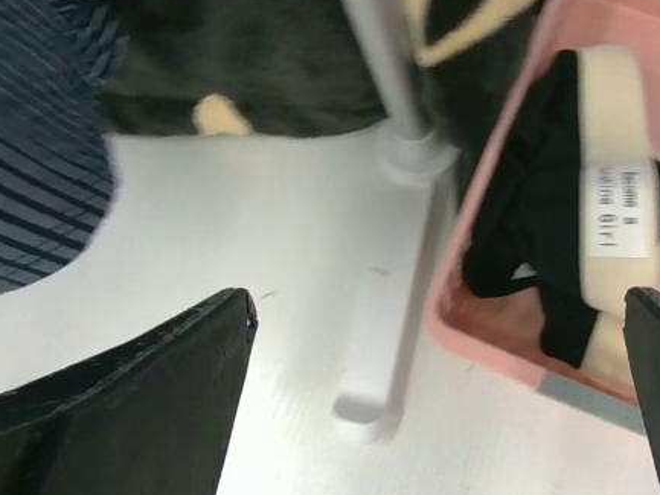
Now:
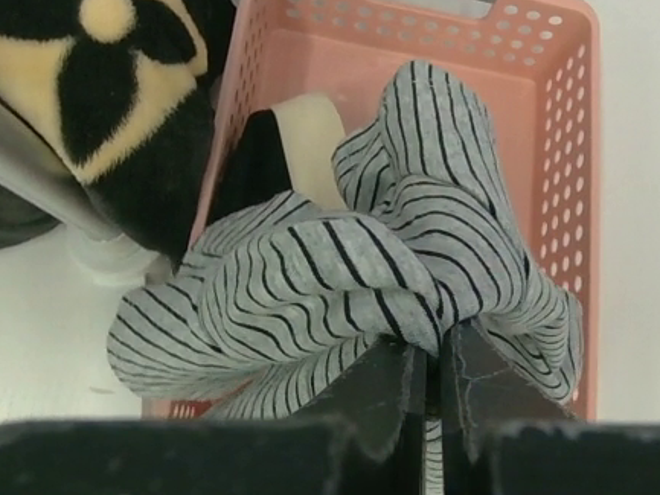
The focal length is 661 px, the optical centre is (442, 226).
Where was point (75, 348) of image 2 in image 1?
[361, 232]
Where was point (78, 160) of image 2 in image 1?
[428, 43]
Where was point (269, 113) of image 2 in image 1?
[573, 54]
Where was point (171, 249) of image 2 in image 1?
[473, 149]
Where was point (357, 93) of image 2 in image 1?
[651, 61]
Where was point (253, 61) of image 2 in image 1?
[564, 12]
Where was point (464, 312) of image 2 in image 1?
moved
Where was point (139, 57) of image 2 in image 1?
out of view
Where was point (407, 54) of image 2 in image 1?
out of view
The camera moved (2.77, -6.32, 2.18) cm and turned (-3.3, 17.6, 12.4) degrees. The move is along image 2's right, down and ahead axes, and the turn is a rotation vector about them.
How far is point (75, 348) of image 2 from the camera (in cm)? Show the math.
In image 1: (361, 232)
Lens distortion: small
Corrected for the turn = (361, 232) rotated by (3.3, -17.6, -12.4) degrees = (140, 235)
Shift in y = 235 − 348 = -113 px
Pixels from centre = 235 − 226 = 9 px
Depth = (focal length × move down − pixels from centre × move ahead) ÷ shift = (661 × (-6.32) − 9 × 2.18) ÷ (-113) = (-4177.52 − 19.62) ÷ (-113) = -4197.14 ÷ (-113) = 37.1 cm
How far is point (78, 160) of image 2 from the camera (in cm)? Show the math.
In image 1: (428, 43)
Lens distortion: small
Corrected for the turn = (428, 43) rotated by (3.3, -17.6, -12.4) degrees = (168, 19)
Shift in y = 19 − 160 = -141 px
Pixels from centre = 19 − 226 = -207 px
Depth = (focal length × move down − pixels from centre × move ahead) ÷ shift = (661 × (-6.32) − (-207) × 2.18) ÷ (-141) = (-4177.52 − (-451.26)) ÷ (-141) = -3726.26 ÷ (-141) = 26.4 cm
